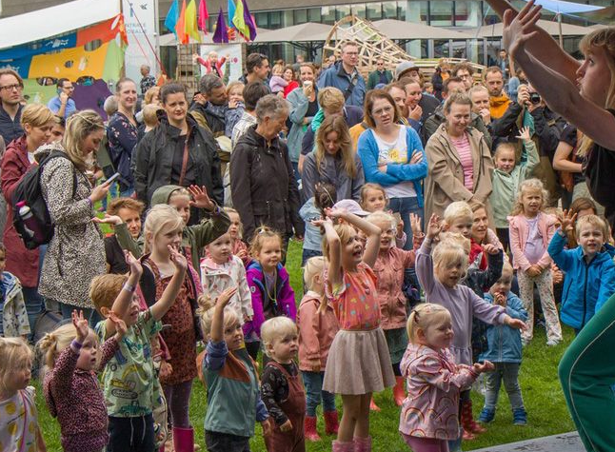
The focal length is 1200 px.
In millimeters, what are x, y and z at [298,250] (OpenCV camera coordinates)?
(-100, 275, 13309)

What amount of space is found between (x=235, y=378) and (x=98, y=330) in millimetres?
731

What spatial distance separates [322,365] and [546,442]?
255cm

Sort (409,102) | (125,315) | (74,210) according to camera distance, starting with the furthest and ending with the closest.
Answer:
(409,102), (74,210), (125,315)

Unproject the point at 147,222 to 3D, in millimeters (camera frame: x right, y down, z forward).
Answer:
(-878, -21, 6609)

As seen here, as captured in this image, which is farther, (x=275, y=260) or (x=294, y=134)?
(x=294, y=134)

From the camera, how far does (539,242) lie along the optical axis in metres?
9.56

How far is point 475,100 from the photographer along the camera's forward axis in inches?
454

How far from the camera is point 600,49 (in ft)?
12.9

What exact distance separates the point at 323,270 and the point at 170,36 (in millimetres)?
28096

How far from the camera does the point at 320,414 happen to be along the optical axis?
8071 millimetres

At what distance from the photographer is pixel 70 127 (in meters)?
7.39

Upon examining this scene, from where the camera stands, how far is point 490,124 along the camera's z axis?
37.9 feet

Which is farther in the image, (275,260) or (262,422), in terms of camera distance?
(275,260)

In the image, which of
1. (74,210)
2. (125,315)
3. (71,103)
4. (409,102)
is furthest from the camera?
(71,103)

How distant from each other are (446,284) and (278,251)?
4.32 feet

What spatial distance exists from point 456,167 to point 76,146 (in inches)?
143

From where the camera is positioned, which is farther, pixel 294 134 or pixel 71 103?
pixel 71 103

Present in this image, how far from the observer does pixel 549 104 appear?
3703 millimetres

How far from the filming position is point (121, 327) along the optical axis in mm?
5672

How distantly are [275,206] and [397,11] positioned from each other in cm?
3377

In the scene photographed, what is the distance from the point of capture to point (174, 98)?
371 inches

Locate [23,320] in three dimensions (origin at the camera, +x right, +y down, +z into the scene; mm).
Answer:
(-1867, 620, 7969)
